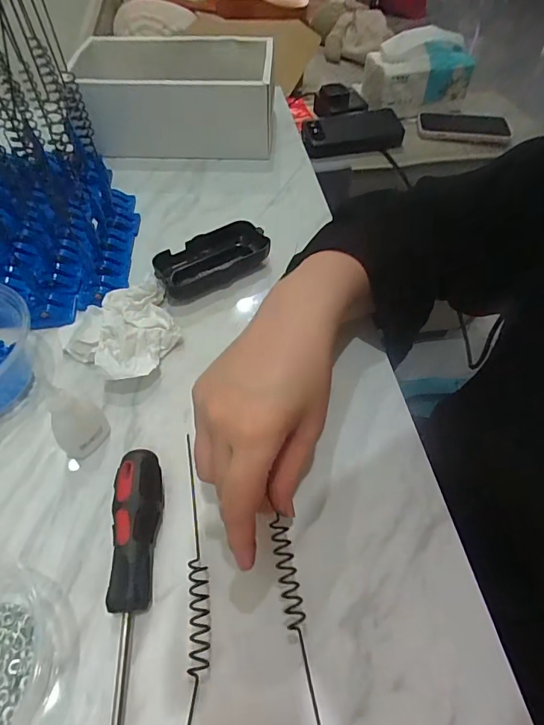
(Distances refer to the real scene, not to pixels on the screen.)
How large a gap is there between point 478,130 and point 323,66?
0.575 m

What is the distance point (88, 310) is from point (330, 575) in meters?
0.294

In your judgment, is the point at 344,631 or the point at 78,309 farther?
the point at 78,309

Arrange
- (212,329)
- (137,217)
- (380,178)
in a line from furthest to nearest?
(380,178) → (137,217) → (212,329)

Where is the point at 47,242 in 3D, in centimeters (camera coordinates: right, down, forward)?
(-22.4, -12.0, 42.9)

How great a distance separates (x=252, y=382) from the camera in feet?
0.773

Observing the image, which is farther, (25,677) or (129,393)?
(129,393)

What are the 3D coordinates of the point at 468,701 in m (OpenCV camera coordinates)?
(0.106, 0.184, 0.233)

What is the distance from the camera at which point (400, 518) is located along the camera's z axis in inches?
11.46

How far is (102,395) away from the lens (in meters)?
0.345

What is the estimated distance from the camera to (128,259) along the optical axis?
0.433 m

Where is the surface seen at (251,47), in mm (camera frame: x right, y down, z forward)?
(-26, -401, 547)

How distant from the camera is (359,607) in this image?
261 mm

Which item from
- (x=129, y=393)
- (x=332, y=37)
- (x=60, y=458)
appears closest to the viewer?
(x=60, y=458)

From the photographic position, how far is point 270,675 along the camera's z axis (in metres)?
0.241

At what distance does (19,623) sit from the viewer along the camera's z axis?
0.251 meters

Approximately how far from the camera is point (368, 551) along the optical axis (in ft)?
0.915

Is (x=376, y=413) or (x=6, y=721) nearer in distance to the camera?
(x=6, y=721)

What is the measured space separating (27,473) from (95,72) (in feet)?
1.785

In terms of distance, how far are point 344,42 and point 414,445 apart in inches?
45.51

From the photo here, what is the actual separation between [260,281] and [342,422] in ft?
0.533

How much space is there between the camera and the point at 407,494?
0.988 ft

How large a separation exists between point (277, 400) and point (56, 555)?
0.603 feet
